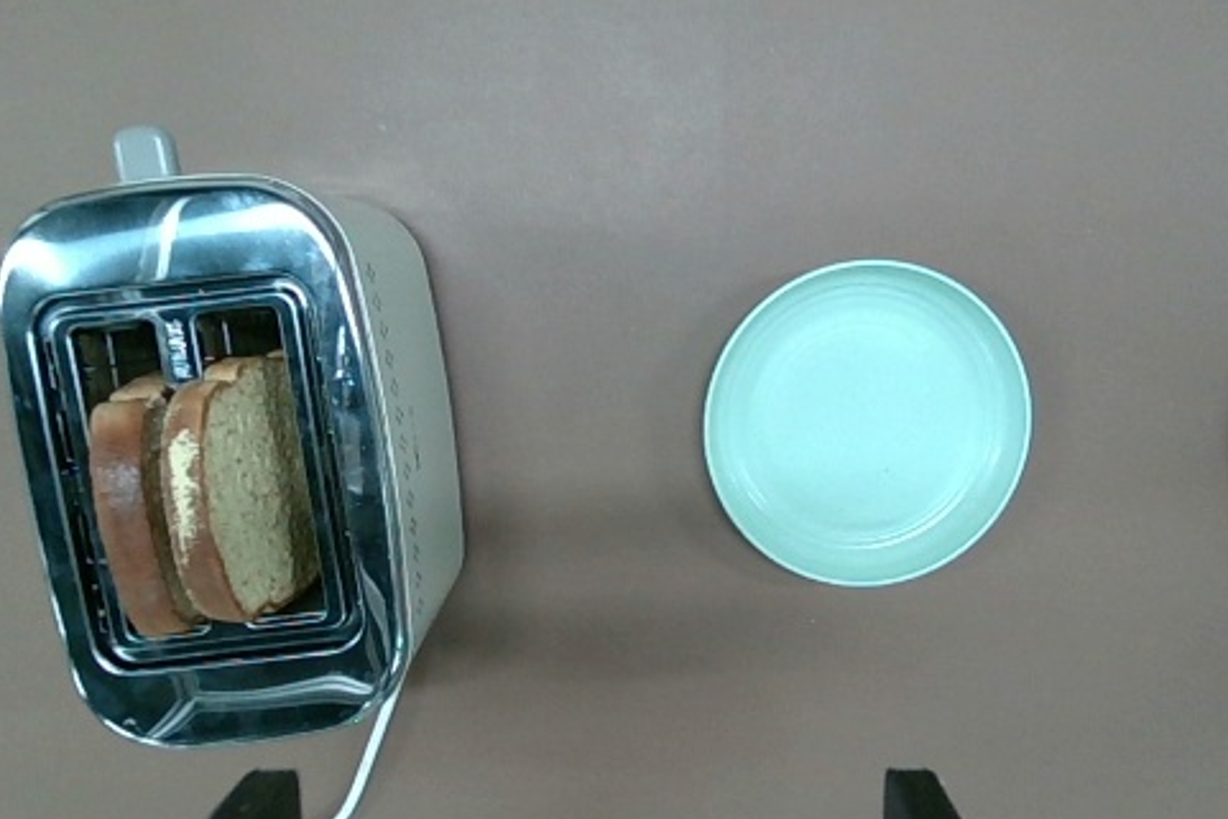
Say the toaster is blown rightward. Does it drift toward the edge or the middle of the image?
a) the middle b) the edge
a
Measuring sideways from the toaster, which edge of the frame, right or left, could a ruler reach in the shortest distance?
a) right b) left
b
